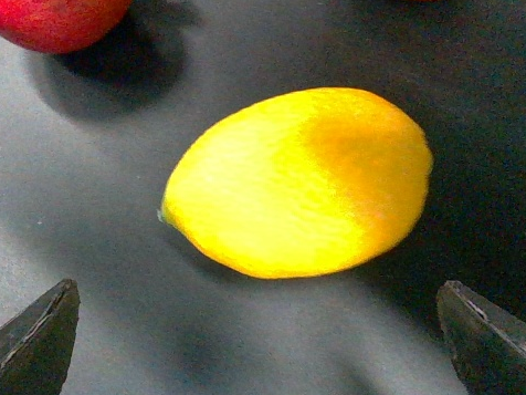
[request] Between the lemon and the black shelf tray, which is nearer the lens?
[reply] The lemon.
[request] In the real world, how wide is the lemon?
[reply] About 0.05 m.
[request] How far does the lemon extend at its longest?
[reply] About 0.09 m.
